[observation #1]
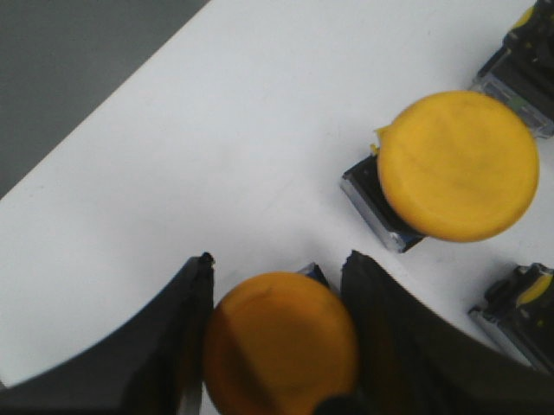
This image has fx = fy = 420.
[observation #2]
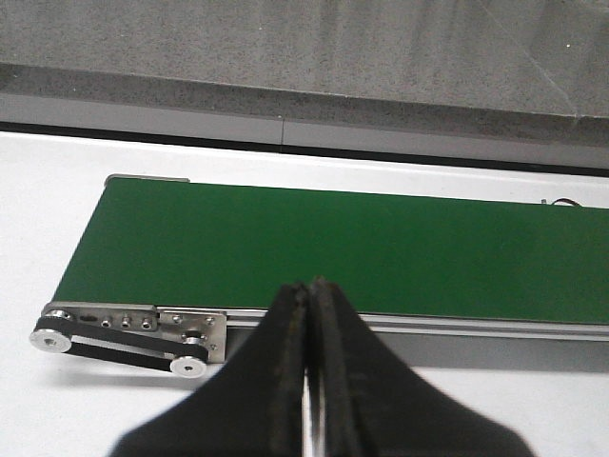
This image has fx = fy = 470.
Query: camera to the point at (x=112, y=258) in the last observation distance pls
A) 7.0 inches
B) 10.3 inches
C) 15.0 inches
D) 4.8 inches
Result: C
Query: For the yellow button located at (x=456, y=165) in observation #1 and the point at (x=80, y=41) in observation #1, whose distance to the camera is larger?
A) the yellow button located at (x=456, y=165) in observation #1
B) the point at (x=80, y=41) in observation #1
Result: B
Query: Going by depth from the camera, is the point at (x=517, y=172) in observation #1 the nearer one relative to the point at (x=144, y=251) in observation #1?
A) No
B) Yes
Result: B
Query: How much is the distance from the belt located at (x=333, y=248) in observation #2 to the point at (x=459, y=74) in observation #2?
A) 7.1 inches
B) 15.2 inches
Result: B
